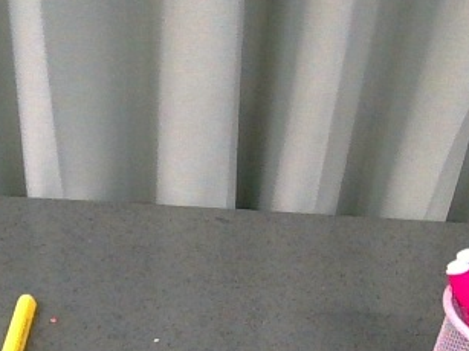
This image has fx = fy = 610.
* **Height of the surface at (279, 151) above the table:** 7.0 cm.
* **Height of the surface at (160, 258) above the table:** 0.0 cm.
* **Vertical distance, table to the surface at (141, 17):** 19.6 cm.
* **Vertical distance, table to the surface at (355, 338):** 0.0 cm.
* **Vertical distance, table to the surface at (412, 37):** 19.1 cm.
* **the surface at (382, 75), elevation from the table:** 15.1 cm.
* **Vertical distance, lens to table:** 31.6 cm.
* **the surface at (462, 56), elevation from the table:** 18.3 cm.
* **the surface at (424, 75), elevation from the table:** 15.8 cm.
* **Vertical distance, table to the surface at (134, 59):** 15.5 cm.
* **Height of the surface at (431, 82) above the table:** 15.2 cm.
